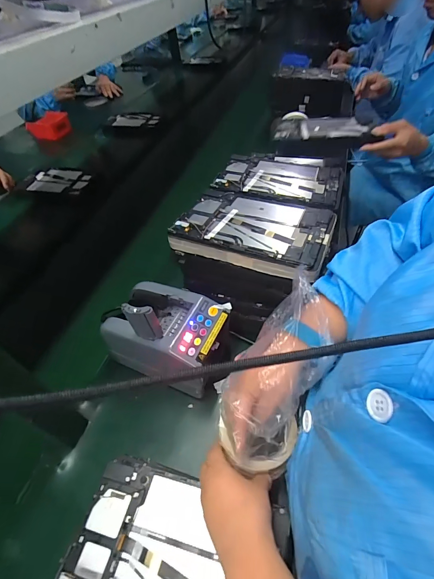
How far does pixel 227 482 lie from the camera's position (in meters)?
0.330

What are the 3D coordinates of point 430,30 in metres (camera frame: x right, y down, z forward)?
(0.632, -0.768, 0.840)

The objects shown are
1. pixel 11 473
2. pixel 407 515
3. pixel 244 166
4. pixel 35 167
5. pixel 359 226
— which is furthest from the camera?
pixel 35 167

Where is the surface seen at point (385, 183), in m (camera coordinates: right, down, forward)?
(0.619, -0.392, 1.082)

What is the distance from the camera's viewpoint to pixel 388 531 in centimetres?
15.2

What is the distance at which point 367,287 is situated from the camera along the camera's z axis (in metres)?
0.320

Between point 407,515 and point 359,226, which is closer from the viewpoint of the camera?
point 407,515

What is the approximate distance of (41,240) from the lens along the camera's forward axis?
1160 mm

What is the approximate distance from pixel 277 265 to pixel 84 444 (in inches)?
15.58

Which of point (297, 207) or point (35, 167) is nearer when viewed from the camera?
point (297, 207)

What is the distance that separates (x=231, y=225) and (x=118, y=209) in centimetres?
79.5

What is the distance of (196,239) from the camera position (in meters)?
0.482

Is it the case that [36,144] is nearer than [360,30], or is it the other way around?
[36,144]

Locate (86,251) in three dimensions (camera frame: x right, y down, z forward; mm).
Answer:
(-511, -155, 1237)

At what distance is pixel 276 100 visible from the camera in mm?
1078

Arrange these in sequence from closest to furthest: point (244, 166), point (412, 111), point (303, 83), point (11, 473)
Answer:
point (11, 473) → point (244, 166) → point (412, 111) → point (303, 83)

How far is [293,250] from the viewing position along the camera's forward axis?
441 millimetres

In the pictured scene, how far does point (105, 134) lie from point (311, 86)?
84.0 centimetres

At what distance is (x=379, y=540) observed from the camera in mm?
154

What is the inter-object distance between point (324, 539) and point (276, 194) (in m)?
0.505

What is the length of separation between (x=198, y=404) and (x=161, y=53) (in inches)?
95.37

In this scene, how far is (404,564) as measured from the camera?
0.142 metres

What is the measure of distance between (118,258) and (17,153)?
661 millimetres
